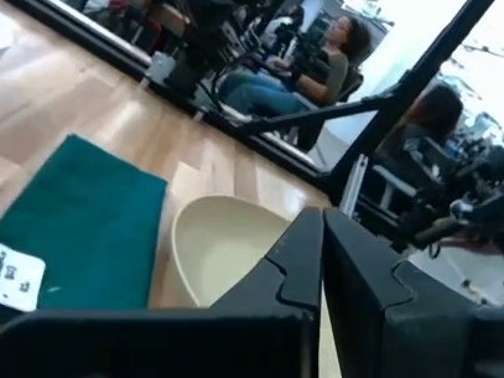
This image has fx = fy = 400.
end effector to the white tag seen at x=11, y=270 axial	11.2 centimetres
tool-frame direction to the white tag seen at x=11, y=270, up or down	down
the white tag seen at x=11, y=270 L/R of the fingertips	left
